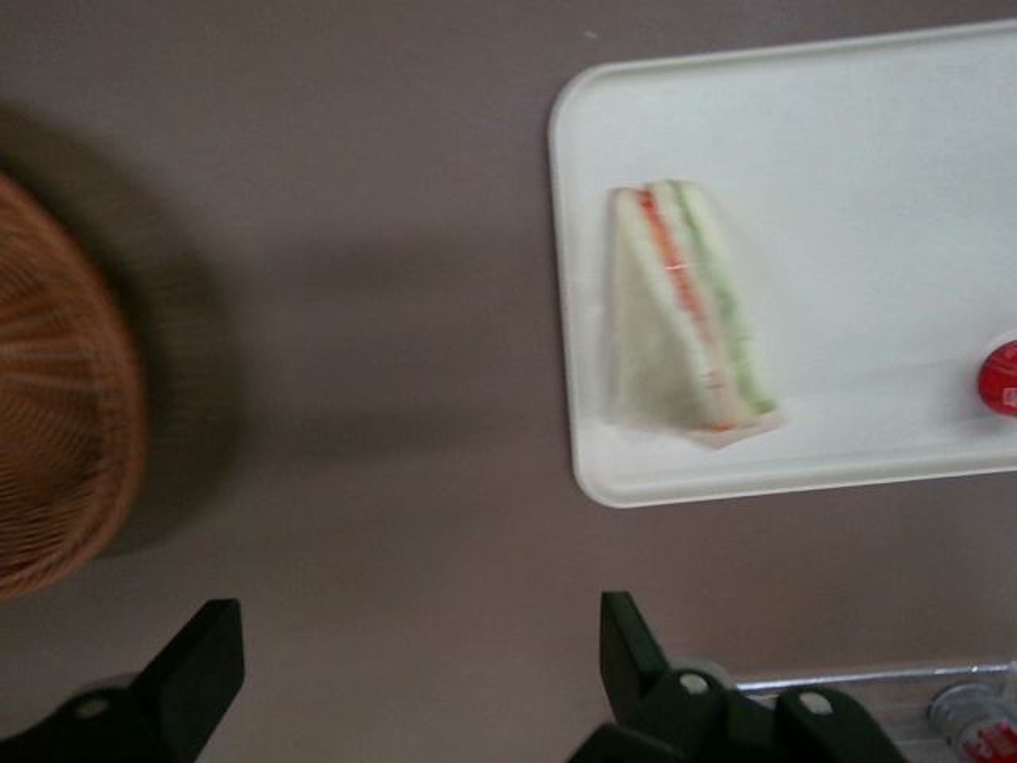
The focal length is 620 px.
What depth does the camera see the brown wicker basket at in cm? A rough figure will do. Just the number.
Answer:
38
